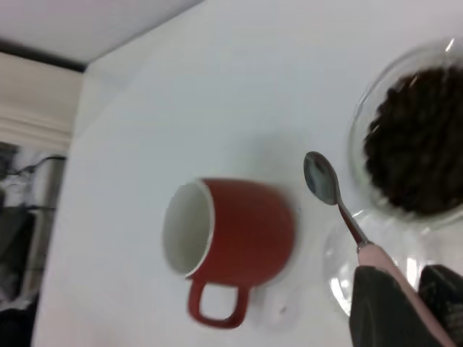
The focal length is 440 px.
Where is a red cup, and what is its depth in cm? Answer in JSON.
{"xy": [228, 228], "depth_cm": 33.0}
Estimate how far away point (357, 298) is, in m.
0.121
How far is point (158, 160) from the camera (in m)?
0.598
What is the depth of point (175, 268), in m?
0.357
